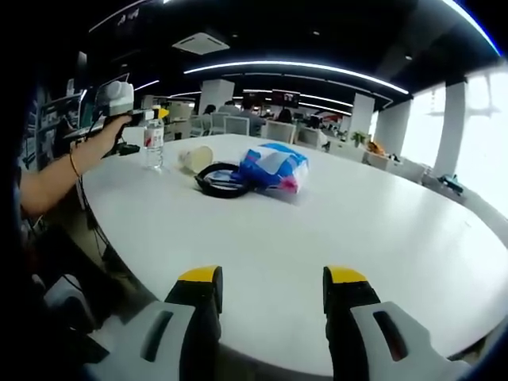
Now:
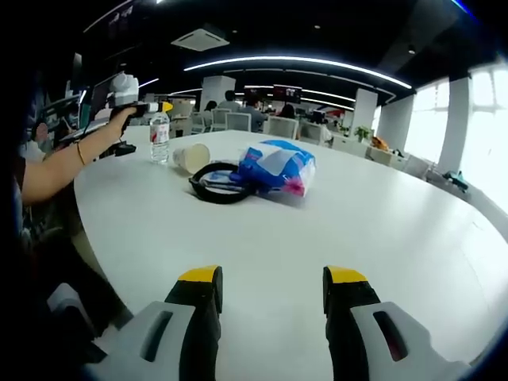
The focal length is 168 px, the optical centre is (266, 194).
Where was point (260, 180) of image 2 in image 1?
[258, 178]
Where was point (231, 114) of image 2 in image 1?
[230, 118]
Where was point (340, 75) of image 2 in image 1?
[338, 80]
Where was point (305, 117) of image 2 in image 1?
[302, 122]
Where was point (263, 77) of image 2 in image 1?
[261, 81]
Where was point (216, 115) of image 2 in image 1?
[215, 118]
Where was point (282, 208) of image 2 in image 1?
[279, 204]
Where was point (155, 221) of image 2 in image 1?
[164, 211]
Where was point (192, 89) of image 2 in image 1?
[191, 92]
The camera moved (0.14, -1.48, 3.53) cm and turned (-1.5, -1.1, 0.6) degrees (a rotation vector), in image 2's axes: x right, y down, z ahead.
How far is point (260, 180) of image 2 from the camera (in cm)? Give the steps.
Match in image 1: (258, 178)
Lens distortion: small
With the camera's turn undone = (258, 178) rotated by (1.5, 1.1, -0.6) degrees = (261, 174)
Parallax in y = 174 - 180 = -6 px, too small to triangulate
Depth: about 31.1 cm
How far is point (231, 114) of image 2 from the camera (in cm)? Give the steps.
Match in image 1: (230, 118)
Lens distortion: too large to triangulate
Depth: about 268.0 cm
